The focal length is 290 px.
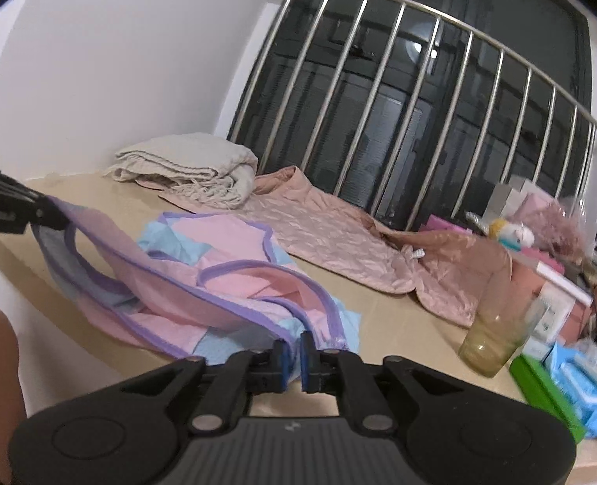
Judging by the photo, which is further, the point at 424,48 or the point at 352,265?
the point at 424,48

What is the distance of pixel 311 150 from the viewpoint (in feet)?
3.028

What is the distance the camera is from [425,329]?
0.340 metres

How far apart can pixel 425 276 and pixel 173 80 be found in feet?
2.732

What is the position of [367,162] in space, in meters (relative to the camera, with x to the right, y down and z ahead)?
(0.234, -0.277, 0.950)

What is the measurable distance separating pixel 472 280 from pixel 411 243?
0.759 ft

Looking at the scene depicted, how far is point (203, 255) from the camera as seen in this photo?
29.9cm

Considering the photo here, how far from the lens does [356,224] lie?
88.6cm

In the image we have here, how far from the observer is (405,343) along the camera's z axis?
0.291 meters

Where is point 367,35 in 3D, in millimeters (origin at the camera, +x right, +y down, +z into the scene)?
(252, -771, 852)

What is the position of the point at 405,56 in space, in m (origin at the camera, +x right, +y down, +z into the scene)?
(0.388, -0.688, 0.850)

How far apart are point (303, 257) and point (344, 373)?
0.361 meters

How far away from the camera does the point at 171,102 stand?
0.731m

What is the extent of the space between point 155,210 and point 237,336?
36.2cm

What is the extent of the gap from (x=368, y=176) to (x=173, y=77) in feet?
2.288

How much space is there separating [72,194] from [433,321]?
61.3 centimetres

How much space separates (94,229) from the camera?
0.473ft

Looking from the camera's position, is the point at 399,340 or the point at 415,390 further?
the point at 399,340

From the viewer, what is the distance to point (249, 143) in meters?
1.010

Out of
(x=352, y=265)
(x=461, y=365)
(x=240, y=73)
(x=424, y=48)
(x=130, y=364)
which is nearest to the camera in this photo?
(x=130, y=364)

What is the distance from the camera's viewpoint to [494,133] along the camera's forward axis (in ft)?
2.654

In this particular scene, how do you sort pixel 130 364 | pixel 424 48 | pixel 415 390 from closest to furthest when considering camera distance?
1. pixel 415 390
2. pixel 130 364
3. pixel 424 48
